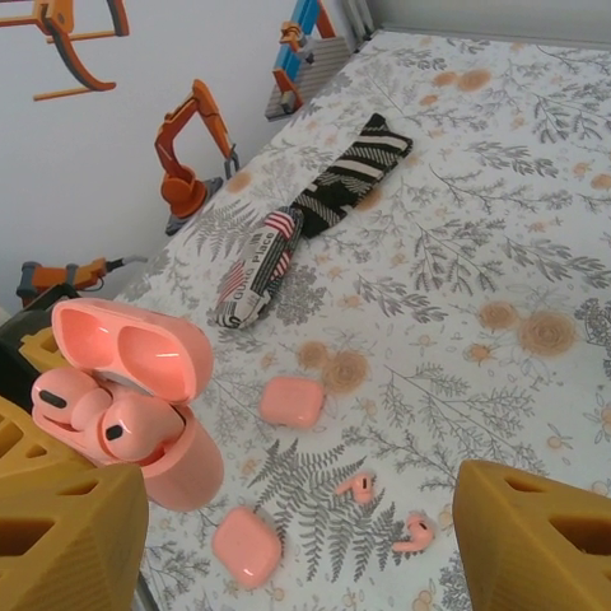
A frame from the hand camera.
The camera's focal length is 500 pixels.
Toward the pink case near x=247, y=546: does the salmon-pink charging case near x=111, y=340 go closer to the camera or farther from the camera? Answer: Farther
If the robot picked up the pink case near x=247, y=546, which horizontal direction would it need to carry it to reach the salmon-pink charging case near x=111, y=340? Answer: Left
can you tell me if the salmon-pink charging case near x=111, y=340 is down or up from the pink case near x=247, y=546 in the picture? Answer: Up
